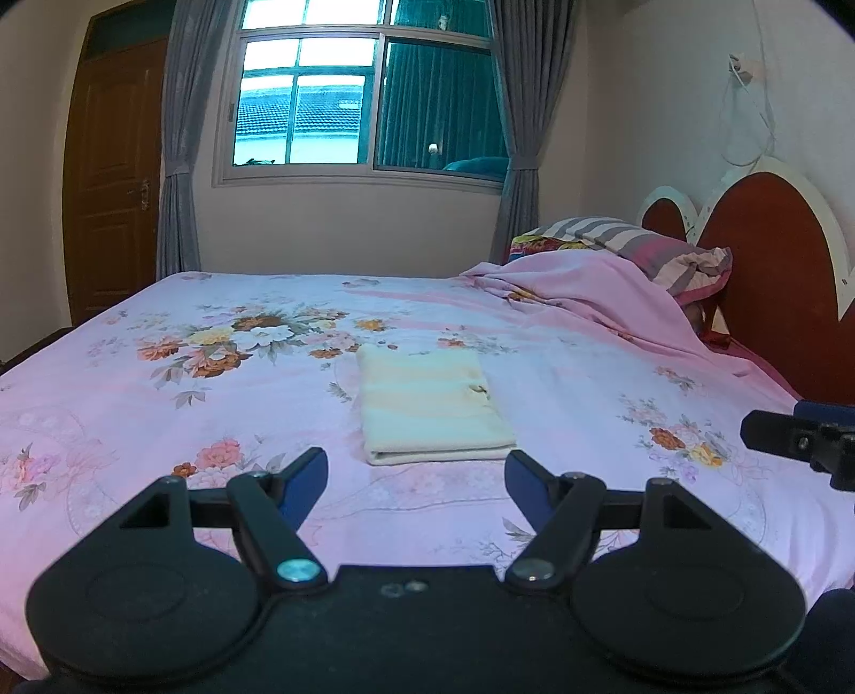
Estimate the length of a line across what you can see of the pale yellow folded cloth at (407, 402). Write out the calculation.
True span: about 18.1 cm
Edge pixels: (359, 405), (490, 398)
Span in pixels = sqrt((490 - 359)^2 + (405 - 398)^2) = 131 px
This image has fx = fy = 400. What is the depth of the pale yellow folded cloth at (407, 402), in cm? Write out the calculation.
Depth = focal length * true span / span in pixels = 400 * 18.1 / 131 = 55.3 cm
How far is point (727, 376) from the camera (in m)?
0.77
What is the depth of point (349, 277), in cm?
135.5
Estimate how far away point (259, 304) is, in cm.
100.6
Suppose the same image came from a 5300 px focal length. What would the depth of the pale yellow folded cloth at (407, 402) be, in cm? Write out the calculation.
Depth = focal length * true span / span in pixels = 5300 * 18.1 / 131 = 732.3 cm
